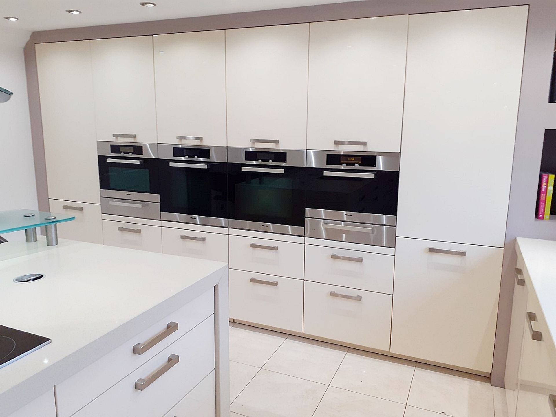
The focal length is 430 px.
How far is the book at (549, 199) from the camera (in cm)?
232.6
